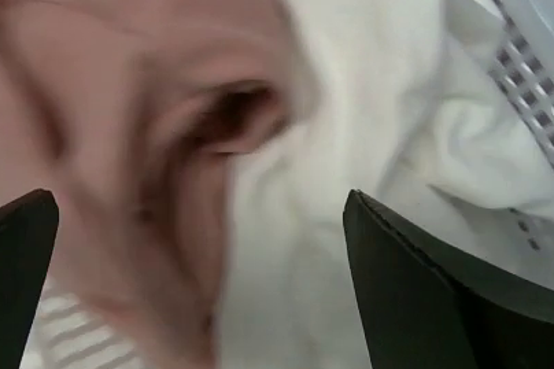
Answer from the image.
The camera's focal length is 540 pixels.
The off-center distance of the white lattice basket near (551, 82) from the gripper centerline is 143 mm right.
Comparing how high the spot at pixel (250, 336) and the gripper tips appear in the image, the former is lower.
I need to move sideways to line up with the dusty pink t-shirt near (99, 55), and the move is 39 mm left.
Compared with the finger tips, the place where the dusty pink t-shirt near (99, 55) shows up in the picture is higher.
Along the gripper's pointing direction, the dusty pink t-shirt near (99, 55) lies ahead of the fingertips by 68 mm.
